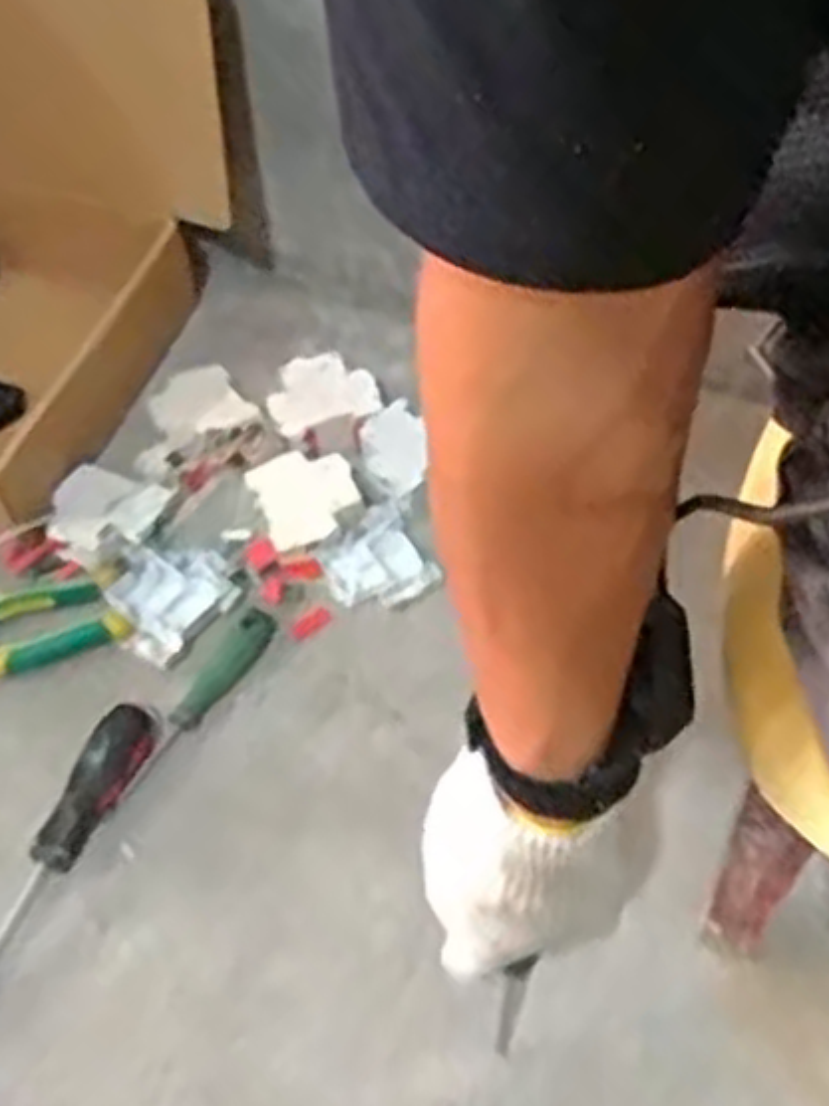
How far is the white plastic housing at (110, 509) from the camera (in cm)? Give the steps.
Endpoints: (52, 497), (173, 497)
Real span ≈ 8.3 cm
Span in pixels = 173 - 52 = 121 px
Focal length ≈ 1380 px
Distance from the camera = focal length · real span / span in pixels = 1380 · 8.3 / 121 = 94.7 cm
